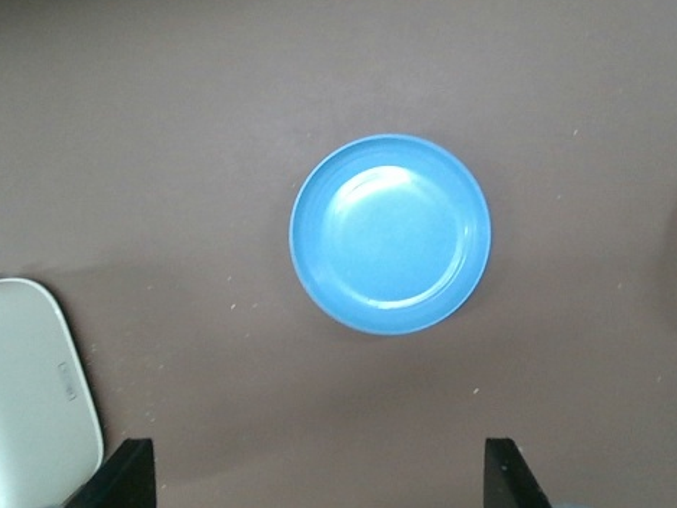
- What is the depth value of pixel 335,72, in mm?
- 560 millimetres.
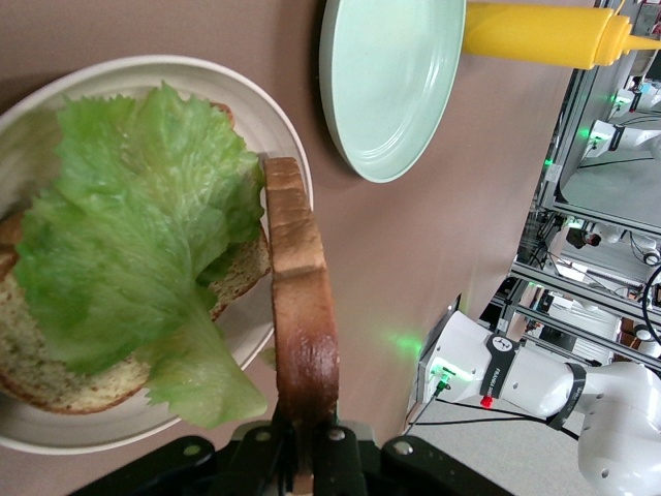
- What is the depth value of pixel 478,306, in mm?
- 1142 millimetres.
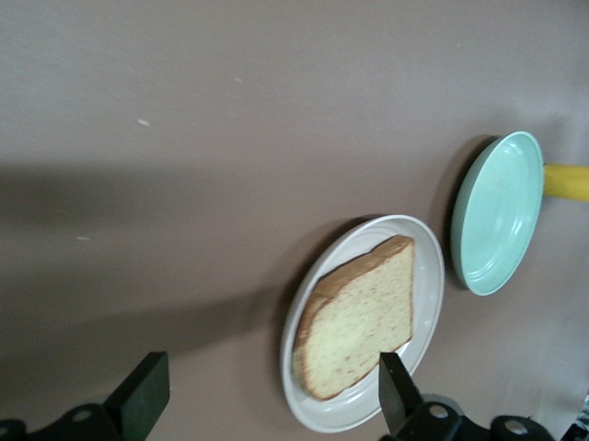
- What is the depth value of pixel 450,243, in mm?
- 402 millimetres.
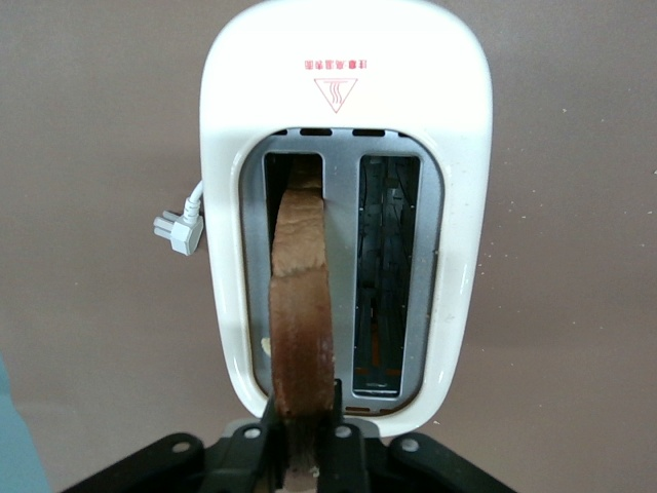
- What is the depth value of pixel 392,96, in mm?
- 153 millimetres.
